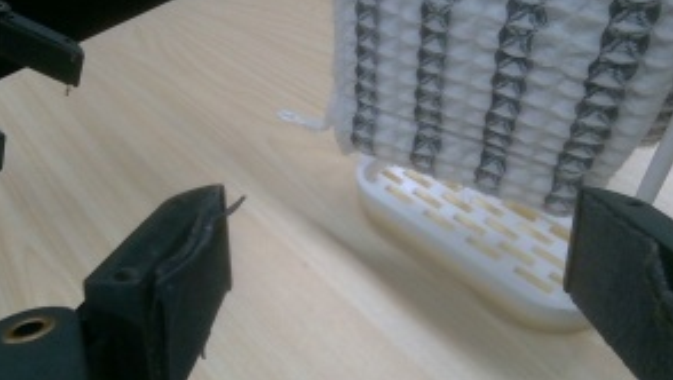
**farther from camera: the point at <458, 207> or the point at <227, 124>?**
point at <227, 124>

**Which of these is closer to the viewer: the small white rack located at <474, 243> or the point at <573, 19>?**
point at <573, 19>

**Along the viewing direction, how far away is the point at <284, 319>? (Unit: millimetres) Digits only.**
279

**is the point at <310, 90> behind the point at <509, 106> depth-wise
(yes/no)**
yes

